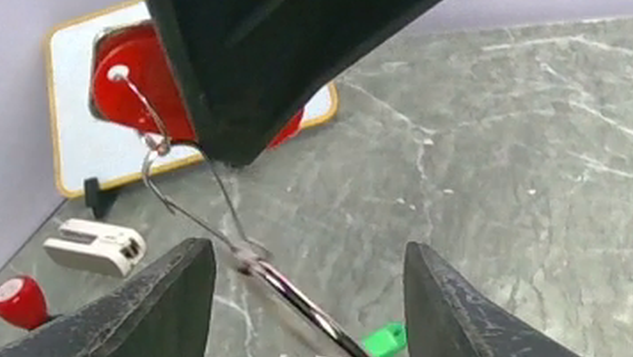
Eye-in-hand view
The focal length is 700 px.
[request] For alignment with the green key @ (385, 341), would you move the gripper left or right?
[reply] right
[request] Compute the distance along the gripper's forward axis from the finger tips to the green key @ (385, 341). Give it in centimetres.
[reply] 13.3
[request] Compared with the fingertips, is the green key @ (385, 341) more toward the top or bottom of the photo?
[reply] bottom
